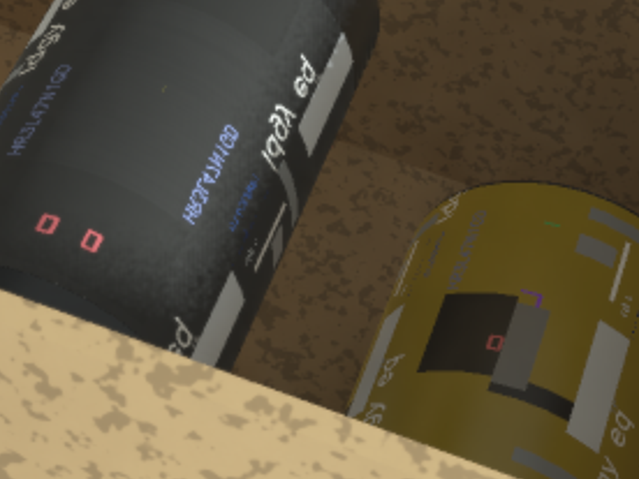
- what's the real distance the point at column 98, row 415 to the bottle at pixel column 181, row 89
Measure in centimetres.
- 9.8 cm
- what's the real distance the point at column 427, row 281 to the point at column 165, row 285
Measure in centimetres.
- 15.8 cm
- what's the real distance the point at column 614, row 433 to the point at column 461, row 357
Measure in centimetres.
- 3.6 cm
- what's the real distance the point at column 406, row 341 to the point at column 336, row 345
Measure in centimetres.
- 7.5 cm
- Which is closer: the point at column 461, row 357, the bottle at pixel column 181, row 89?
- The bottle at pixel column 181, row 89
- Need to know the nearer one: the point at column 165, row 285 or the point at column 427, row 281.
- The point at column 165, row 285
